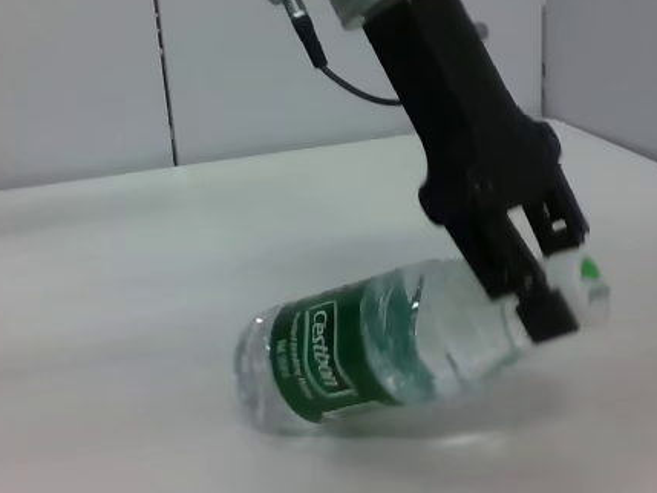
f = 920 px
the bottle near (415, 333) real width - 6 cm
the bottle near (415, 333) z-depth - 39 cm
